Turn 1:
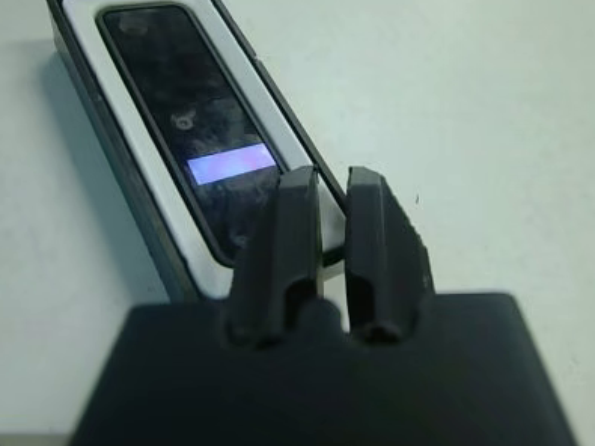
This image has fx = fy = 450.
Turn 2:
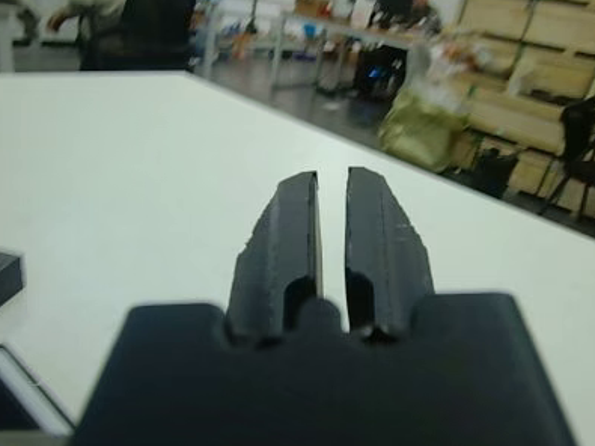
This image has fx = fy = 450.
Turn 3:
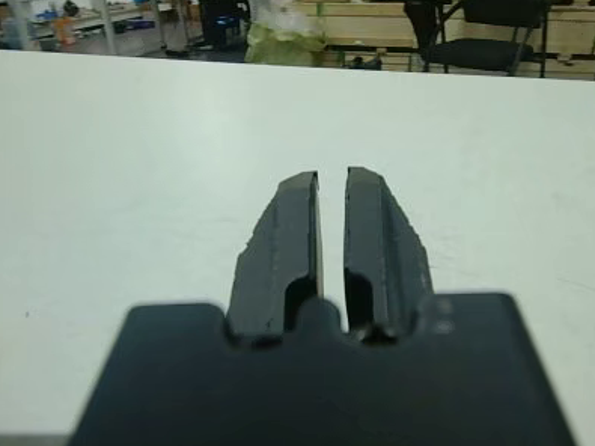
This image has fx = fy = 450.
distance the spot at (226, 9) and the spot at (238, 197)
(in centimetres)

428.0 cm.

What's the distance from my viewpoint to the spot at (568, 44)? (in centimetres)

224.1 cm.

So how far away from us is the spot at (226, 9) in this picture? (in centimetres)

406.3 cm.

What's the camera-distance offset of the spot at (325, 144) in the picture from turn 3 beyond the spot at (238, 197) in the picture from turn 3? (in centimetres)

7.0 cm.

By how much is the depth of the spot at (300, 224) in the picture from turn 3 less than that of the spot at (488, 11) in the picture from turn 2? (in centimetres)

266.3 cm.

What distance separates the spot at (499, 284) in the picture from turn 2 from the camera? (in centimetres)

39.8 cm.

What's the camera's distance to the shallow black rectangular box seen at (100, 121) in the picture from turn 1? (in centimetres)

11.3 cm.

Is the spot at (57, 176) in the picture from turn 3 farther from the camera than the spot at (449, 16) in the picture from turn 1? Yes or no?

Yes.

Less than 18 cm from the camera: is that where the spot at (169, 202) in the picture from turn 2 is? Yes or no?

No.

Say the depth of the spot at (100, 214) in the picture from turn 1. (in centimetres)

12.1 cm.

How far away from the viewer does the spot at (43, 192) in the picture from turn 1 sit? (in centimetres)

12.0 cm.

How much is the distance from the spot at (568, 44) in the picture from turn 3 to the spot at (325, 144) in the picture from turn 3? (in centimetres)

251.7 cm.

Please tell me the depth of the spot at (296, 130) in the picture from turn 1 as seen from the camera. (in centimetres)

12.4 cm.

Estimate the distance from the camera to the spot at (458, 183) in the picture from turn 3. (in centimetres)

29.8 cm.

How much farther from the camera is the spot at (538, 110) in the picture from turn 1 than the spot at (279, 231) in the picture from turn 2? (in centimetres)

10.2 cm.

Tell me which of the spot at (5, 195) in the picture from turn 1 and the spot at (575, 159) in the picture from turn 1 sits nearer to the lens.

The spot at (5, 195) in the picture from turn 1.

